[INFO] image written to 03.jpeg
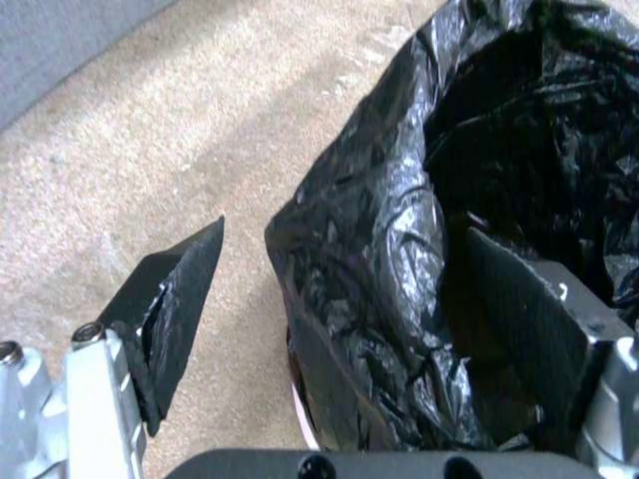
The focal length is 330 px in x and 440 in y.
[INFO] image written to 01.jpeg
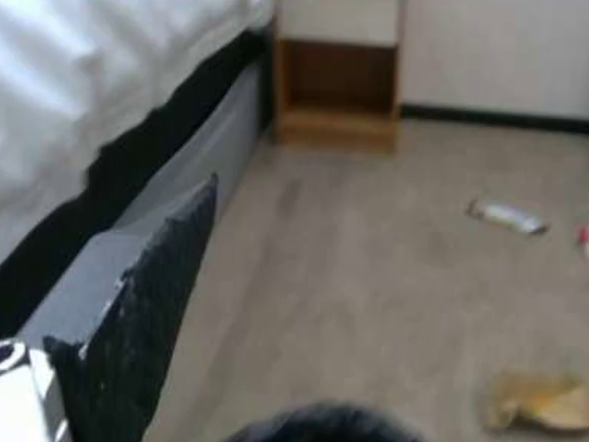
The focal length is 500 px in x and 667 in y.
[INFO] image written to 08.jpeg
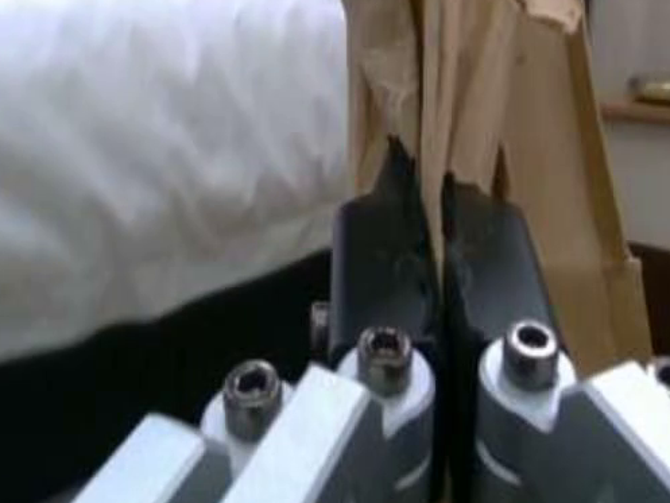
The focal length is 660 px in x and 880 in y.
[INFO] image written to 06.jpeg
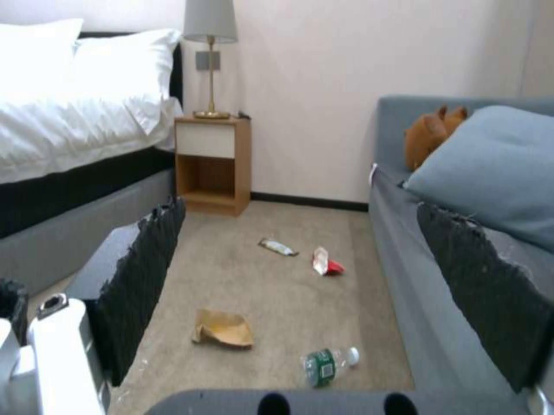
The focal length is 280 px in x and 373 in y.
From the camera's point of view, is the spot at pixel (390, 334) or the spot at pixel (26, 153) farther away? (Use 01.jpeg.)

the spot at pixel (390, 334)

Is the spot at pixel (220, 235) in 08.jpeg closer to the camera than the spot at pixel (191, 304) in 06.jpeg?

yes

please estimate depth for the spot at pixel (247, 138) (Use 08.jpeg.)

69.2 cm

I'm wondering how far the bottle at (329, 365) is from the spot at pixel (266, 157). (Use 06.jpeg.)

138.9 cm

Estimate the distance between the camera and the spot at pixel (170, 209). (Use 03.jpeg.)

35.0 cm

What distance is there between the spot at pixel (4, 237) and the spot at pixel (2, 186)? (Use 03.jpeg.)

3.9 cm

